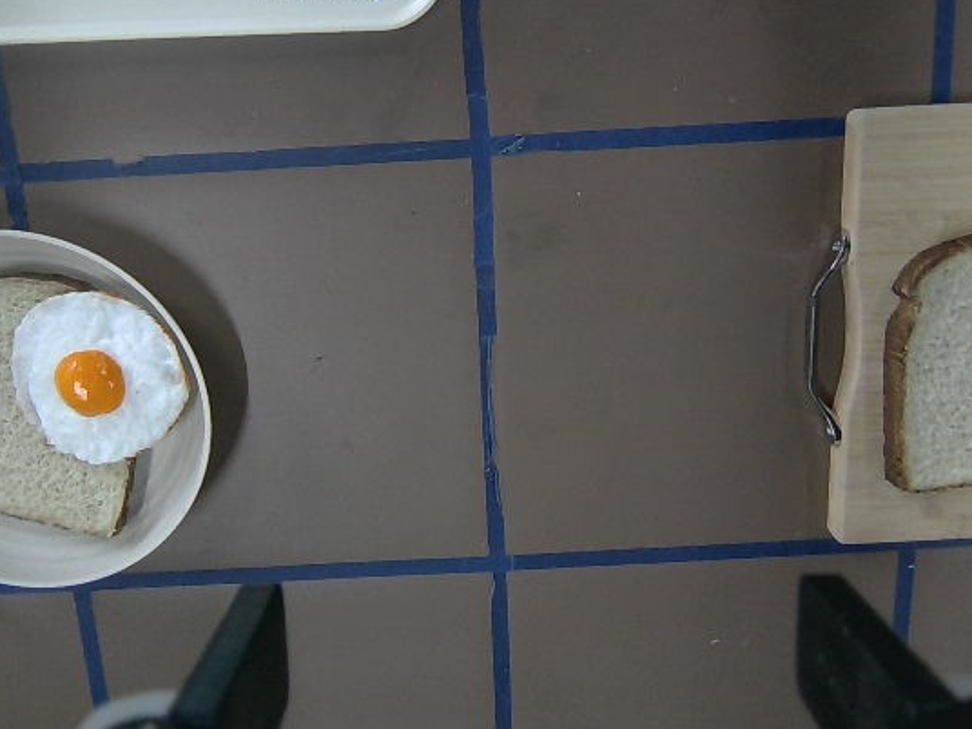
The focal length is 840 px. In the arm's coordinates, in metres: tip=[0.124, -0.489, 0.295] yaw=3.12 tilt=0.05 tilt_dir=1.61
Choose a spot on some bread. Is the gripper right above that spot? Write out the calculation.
Bread: at (967, 334)
Where the gripper would land: (495, 314)
Gap right in the picture ≈ 0.242 m
Gap up in the picture ≈ -0.013 m
Picture right, in the arm's axes = (cos(yaw), sin(yaw)) = (cos(3.12), sin(3.12)) = (-1.000, 0.022)
Picture up, in the arm's axes = (-sin(yaw), cos(yaw)) = (-0.022, -1.000)
Move = gap right × picture right + gap up × picture up = 0.242 × (-1.000, 0.022) + (-0.013) × (-0.022, -1.000) = (-0.242, 0.018) m
Target = tip + move = (0.124, -0.489) + (-0.242, 0.018) = (-0.118, -0.471) m
Length of the move = √((-0.242)² + 0.018²) = 0.243 m
Lined up (within 0.02 m)? 0.243 ≥ 0.02, so no
